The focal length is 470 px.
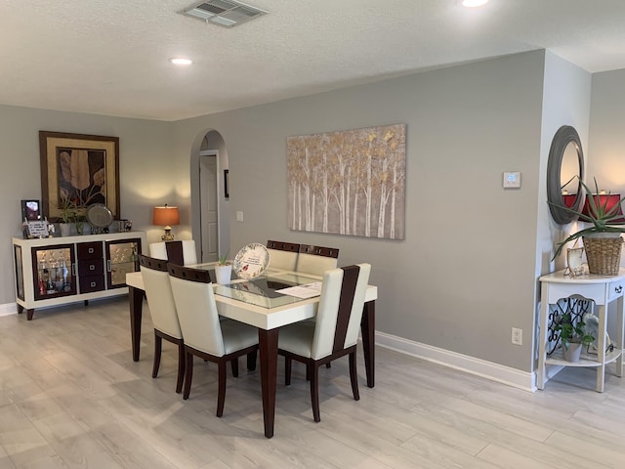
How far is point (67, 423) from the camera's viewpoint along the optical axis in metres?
2.88

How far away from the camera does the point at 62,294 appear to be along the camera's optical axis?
537 centimetres

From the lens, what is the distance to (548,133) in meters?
3.27

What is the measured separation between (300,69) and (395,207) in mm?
1368

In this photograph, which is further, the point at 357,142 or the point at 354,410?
the point at 357,142

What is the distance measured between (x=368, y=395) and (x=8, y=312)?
14.3 ft

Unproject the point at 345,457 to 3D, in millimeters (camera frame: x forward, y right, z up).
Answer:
(2502, 175, -1191)

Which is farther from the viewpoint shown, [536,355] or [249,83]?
[249,83]

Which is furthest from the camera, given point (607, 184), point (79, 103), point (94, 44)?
point (79, 103)

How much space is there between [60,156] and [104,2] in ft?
12.4

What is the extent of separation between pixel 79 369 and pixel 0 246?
2.44 metres

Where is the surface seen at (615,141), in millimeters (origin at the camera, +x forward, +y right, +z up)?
(3758, 2431, 748)

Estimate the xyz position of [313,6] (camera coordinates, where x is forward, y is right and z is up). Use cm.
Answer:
(237, 1, 115)

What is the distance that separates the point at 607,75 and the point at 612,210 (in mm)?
1156

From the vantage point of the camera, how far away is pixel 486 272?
351cm

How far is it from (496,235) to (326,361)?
1570 mm

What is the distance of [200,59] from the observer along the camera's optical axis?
11.0ft

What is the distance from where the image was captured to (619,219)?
134 inches

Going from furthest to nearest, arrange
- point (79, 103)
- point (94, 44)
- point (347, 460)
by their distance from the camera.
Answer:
point (79, 103) > point (94, 44) > point (347, 460)

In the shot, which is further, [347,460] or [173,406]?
[173,406]

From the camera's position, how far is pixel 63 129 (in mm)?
5590

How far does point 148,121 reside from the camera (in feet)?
20.8

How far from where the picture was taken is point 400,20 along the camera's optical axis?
2.58 metres
